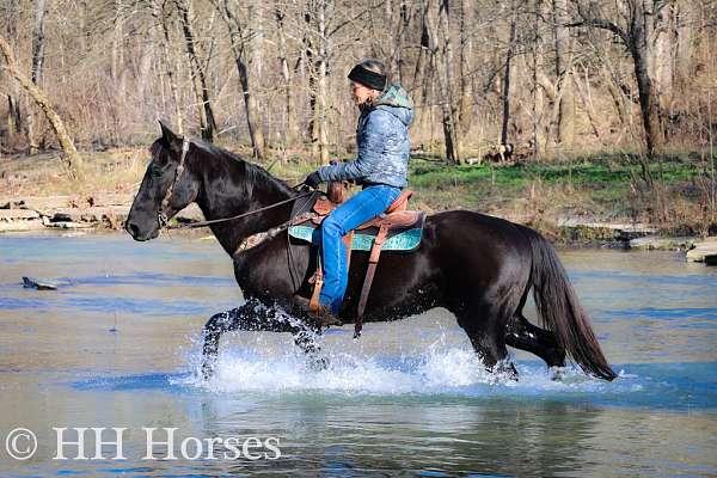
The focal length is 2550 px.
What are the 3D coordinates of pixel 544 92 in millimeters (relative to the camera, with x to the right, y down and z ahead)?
(5662, -4460, 77579)

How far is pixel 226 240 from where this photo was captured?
65.3ft

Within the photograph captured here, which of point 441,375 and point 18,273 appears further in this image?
point 18,273

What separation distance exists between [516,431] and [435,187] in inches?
1405

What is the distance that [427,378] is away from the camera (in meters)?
20.5

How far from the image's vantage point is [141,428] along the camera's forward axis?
56.1 feet

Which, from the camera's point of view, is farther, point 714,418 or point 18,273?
point 18,273

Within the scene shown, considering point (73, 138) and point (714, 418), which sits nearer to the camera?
point (714, 418)

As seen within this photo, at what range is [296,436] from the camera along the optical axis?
1671 centimetres

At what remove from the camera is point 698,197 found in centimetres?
4377

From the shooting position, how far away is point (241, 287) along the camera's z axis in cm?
1970

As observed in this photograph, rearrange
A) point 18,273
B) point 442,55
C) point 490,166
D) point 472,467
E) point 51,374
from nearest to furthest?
point 472,467 → point 51,374 → point 18,273 → point 490,166 → point 442,55

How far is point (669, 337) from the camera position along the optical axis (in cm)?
2506

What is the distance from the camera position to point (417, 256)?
1918 cm

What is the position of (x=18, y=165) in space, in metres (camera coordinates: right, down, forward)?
(-9.67, -2.09, 72.42)

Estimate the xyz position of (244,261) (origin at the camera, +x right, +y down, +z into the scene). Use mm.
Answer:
(-880, 171, 19638)

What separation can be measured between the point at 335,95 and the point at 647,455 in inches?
2303

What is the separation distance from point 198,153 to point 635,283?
47.2 feet

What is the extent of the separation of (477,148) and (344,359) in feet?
158

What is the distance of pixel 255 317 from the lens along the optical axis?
1950 cm

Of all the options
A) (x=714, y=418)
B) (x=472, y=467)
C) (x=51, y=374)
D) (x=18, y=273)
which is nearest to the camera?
(x=472, y=467)

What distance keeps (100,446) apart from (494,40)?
57.1 m

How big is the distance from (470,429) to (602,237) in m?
26.5
